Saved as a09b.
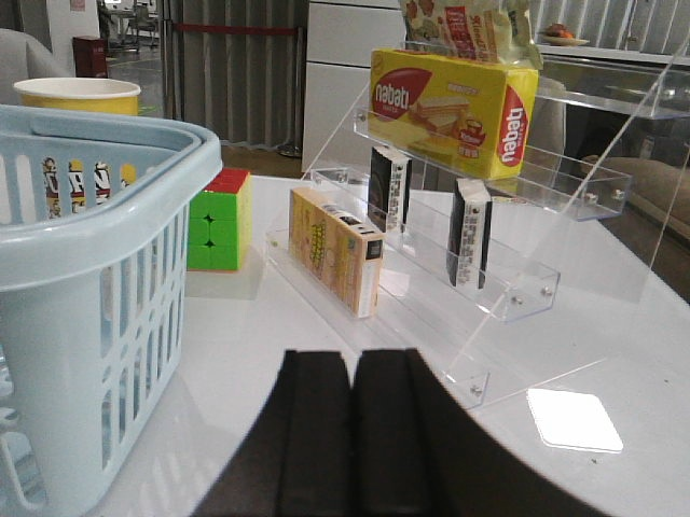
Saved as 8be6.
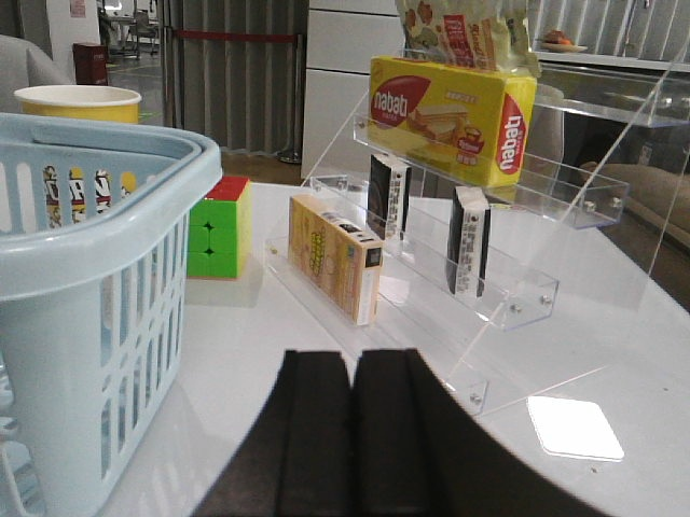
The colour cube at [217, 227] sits 55.1cm from the camera.
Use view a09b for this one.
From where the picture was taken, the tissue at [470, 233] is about 39.9cm away.
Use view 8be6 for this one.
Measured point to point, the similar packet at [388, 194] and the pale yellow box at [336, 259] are 8.1cm apart.
